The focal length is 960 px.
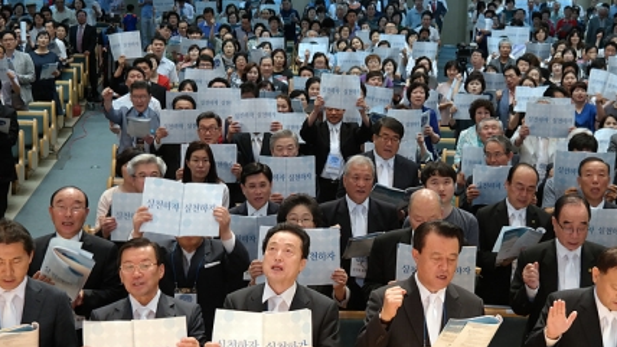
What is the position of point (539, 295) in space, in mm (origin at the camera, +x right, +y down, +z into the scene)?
(1151, 609, 4734)

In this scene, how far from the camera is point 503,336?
526 cm

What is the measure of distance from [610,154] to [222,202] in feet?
9.44

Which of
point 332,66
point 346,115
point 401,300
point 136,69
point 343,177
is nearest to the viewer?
point 401,300

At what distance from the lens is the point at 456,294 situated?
3.99 metres

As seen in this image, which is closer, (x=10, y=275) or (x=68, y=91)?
(x=10, y=275)

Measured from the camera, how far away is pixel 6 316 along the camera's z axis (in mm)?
4029

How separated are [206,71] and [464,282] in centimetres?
618

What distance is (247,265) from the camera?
5110 mm

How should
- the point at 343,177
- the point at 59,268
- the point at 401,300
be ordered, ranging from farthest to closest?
1. the point at 343,177
2. the point at 59,268
3. the point at 401,300

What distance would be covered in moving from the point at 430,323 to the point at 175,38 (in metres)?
11.2

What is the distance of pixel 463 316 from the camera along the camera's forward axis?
395 cm

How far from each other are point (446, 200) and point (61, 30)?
1016 cm

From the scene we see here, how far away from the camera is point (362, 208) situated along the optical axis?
593 centimetres

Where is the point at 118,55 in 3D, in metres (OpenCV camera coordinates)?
(-2.15, -1.34, 11.04)

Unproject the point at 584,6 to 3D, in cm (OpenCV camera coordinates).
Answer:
(784, -475, 2709)

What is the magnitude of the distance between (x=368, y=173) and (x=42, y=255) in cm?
201

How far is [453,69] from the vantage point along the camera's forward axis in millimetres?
11224

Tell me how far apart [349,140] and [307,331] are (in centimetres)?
448

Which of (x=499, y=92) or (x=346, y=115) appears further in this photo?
(x=499, y=92)

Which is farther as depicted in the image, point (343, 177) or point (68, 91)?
point (68, 91)

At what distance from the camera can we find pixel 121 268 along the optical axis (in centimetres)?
405

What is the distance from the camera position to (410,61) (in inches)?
559
